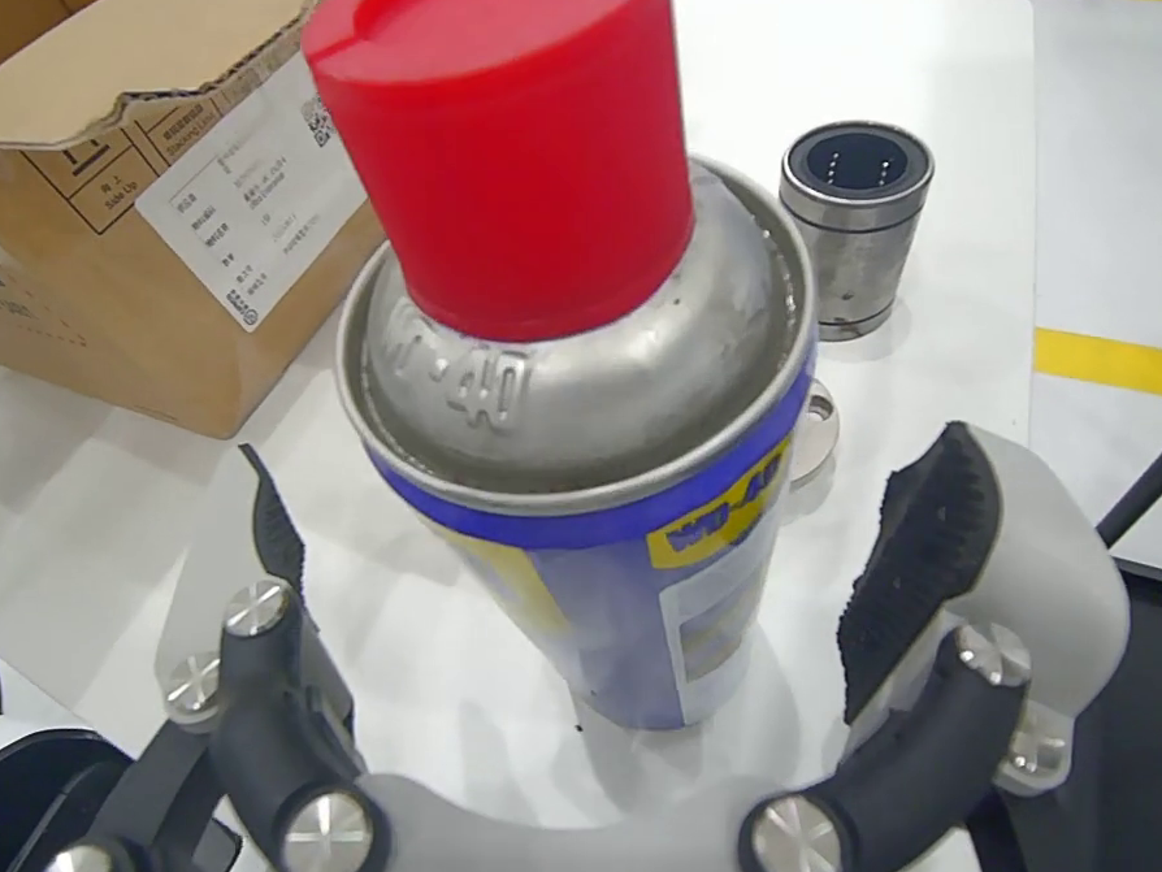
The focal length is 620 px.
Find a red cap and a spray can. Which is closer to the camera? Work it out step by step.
Red cap: pixel (493, 70), depth ~ 4.7 cm
Spray can: pixel (575, 347), depth ~ 6.8 cm
Compare the depths: 4.7 < 6.8
Closer to the camera: red cap
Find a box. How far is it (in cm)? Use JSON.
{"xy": [118, 199], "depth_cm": 21.3}
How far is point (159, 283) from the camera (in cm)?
23.4
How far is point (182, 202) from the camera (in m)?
0.234
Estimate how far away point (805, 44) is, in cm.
39.8
